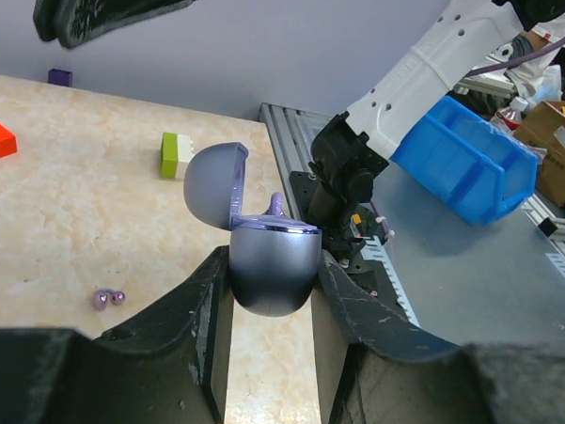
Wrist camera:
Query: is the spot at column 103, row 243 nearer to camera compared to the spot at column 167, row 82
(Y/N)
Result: Y
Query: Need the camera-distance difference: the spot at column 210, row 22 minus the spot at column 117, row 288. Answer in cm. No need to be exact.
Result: 27 cm
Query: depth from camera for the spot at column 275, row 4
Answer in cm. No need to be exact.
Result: 68 cm
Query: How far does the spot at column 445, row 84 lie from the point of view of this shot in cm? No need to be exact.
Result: 45 cm
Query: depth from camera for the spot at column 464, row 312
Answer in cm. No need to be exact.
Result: 54 cm
